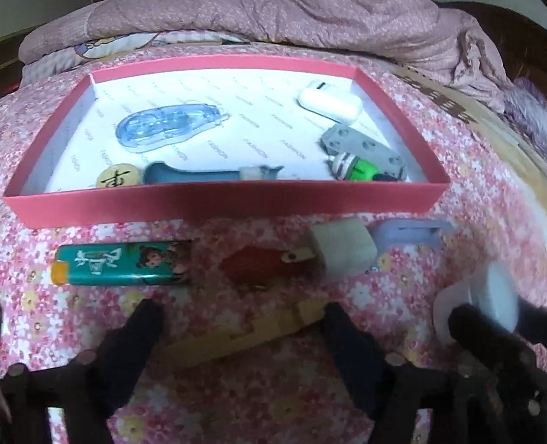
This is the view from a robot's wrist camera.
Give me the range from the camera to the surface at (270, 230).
14.5 centimeters from the camera.
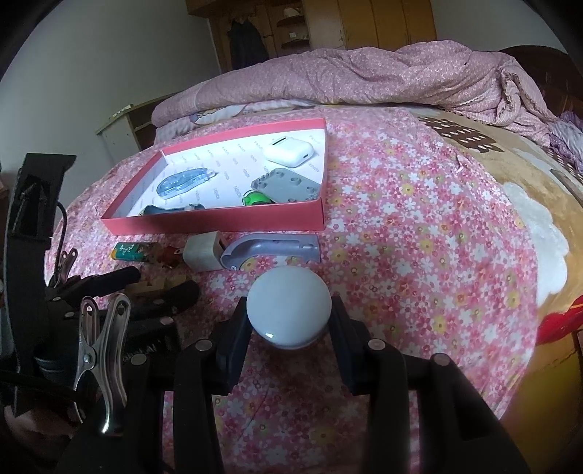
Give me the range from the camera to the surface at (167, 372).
6.3 centimeters from the camera.
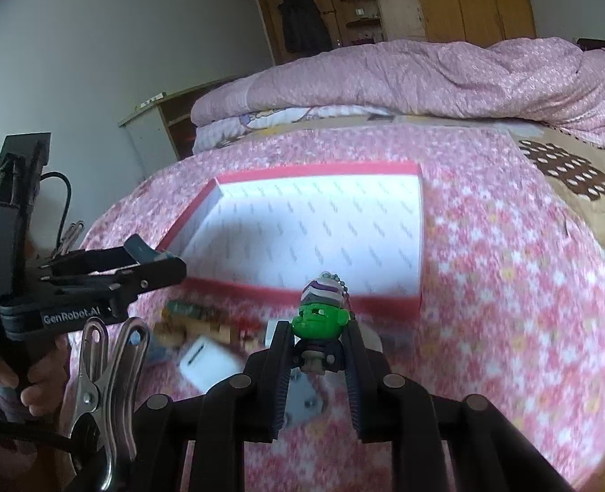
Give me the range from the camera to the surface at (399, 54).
66.2 centimeters from the camera.
